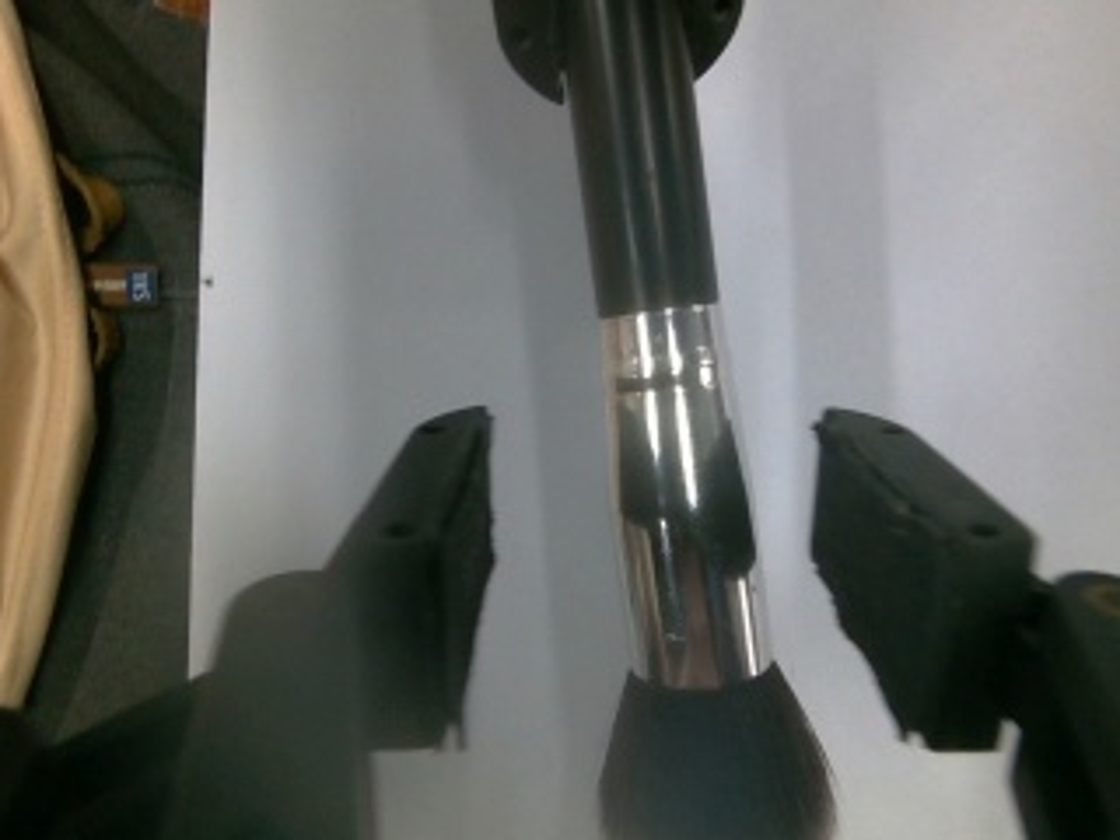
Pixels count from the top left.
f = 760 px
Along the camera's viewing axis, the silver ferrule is 0.087m out.
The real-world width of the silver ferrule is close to 0.015m.
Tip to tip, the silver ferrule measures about 0.044m.
